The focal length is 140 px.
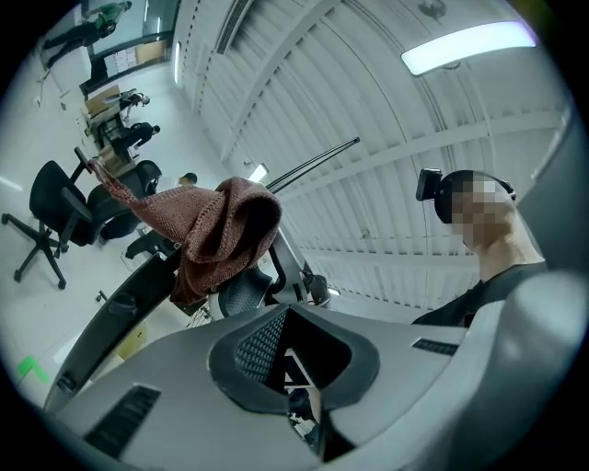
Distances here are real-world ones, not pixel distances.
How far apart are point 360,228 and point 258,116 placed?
8.196 feet

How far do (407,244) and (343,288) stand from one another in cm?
253.5

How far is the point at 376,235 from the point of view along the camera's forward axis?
1934 mm

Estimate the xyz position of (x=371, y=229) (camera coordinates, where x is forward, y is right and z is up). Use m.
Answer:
(1.942, 1.197, 0.042)

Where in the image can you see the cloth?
(221,231)

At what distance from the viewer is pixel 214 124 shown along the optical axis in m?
2.702

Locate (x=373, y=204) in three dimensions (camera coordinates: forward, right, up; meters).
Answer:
(1.681, 1.076, 0.368)

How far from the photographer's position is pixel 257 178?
2288 mm

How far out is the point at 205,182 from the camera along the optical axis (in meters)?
3.047

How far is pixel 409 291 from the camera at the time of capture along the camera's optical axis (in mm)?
2060

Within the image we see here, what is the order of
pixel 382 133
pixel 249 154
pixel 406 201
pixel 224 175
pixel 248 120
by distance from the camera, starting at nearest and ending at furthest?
1. pixel 382 133
2. pixel 406 201
3. pixel 248 120
4. pixel 249 154
5. pixel 224 175

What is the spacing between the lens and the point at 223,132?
269.6 cm

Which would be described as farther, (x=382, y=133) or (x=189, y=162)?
(x=189, y=162)

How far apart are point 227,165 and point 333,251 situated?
138.44 inches

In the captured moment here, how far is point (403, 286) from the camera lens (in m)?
2.117

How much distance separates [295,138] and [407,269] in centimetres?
270.6

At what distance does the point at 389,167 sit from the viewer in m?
1.261

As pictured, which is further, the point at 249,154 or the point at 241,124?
the point at 249,154
